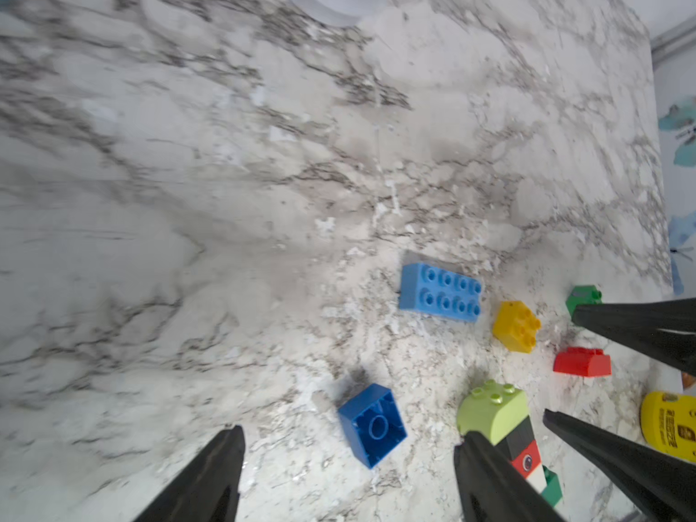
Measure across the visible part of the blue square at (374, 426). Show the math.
True size ≈ 3.8 cm
Opposite edges: (354, 397), (391, 449)
Size in the image = sqrt((391 - 354)^2 + (449 - 397)^2) = 64 px
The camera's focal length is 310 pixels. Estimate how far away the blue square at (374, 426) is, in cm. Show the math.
Depth = focal length * true size / size in the image = 310 * 3.8 / 64 = 18.4 cm
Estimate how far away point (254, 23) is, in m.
0.194
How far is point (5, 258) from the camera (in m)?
0.131
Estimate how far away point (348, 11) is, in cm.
20.5
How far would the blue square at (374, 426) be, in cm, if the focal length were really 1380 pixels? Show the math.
Depth = focal length * true size / size in the image = 1380 * 3.8 / 64 = 81.9 cm
